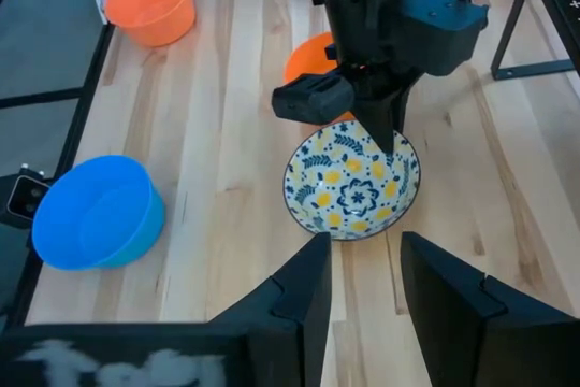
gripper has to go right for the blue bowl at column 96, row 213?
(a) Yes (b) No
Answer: (b)
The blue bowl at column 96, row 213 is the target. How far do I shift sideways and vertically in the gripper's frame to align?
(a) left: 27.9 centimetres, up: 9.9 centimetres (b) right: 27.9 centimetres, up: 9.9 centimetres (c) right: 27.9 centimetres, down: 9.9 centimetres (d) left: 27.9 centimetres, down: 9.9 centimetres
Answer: (d)
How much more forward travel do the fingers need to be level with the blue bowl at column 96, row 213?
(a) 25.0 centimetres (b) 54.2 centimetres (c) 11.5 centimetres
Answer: (a)
